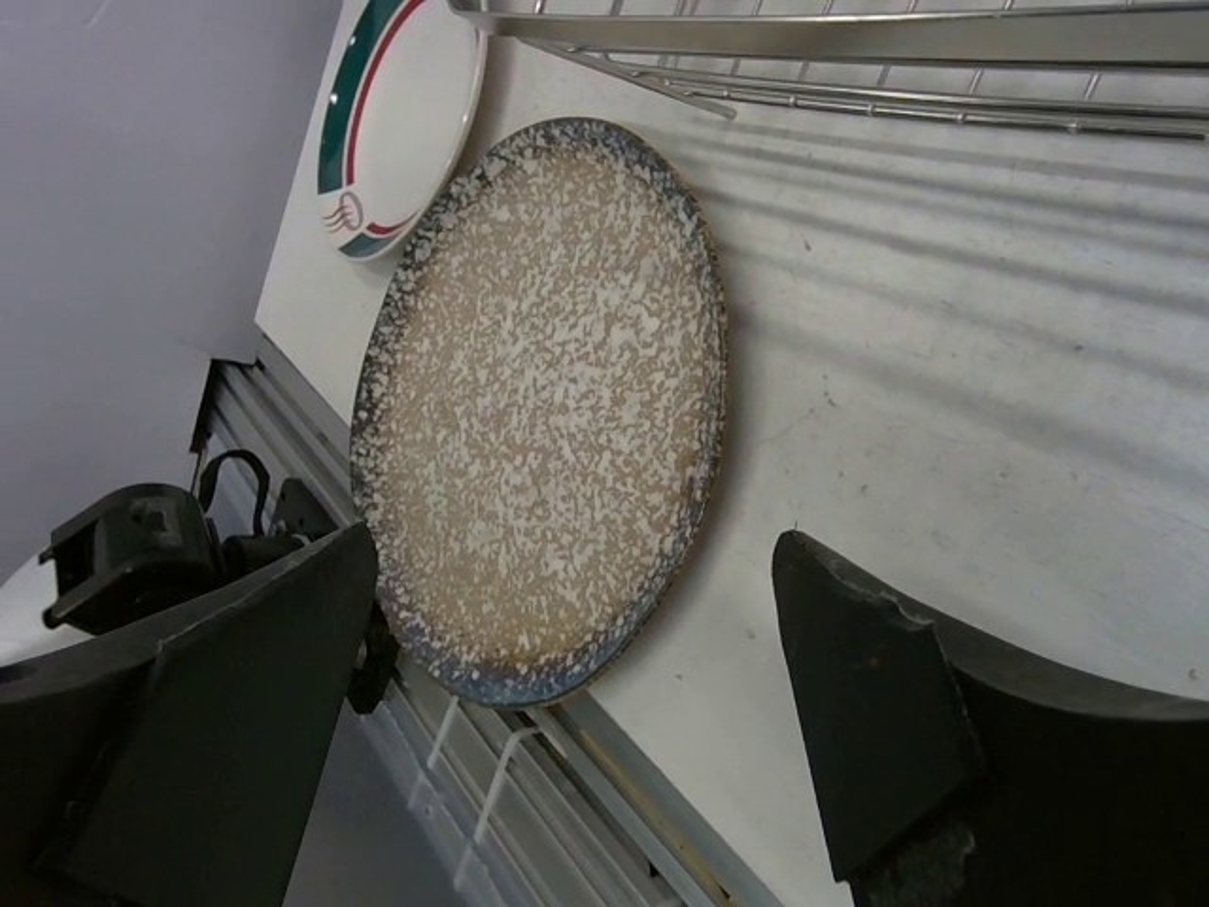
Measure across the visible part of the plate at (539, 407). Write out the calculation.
True size ≈ 26.3 cm
Edges: (469, 698), (612, 126)
Size in the image = √((612 − 469)² + (698 − 126)²) = 590 px
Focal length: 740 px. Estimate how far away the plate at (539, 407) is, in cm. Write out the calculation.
Distance from the camera = focal length × true size / size in the image = 740 × 26.3 / 590 = 33.0 cm
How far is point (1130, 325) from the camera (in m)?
0.193
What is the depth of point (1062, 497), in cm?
20.0
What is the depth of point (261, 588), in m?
0.105
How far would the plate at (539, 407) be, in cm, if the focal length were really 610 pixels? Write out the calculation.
Distance from the camera = focal length × true size / size in the image = 610 × 26.3 / 590 = 27.2 cm
